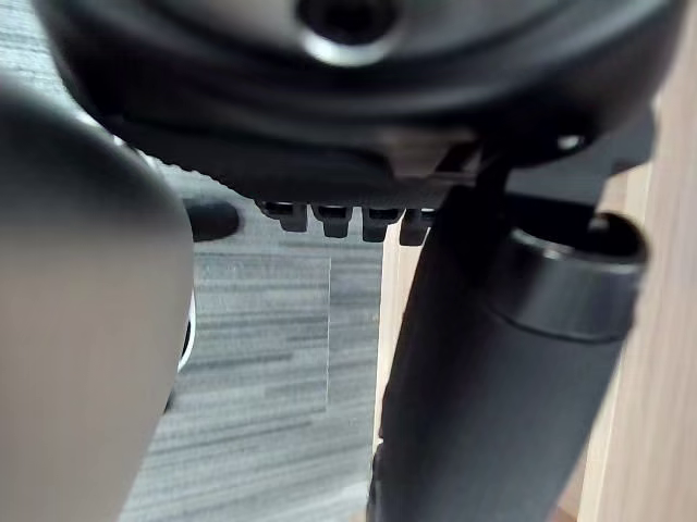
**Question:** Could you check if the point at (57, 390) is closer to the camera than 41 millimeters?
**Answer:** no

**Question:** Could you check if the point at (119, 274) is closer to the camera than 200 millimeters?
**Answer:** yes

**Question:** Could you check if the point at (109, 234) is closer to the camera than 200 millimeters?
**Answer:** yes

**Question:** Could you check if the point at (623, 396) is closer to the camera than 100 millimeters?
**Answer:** no

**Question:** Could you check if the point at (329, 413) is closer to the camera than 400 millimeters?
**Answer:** no

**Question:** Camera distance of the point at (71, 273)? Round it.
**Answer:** 0.09 meters

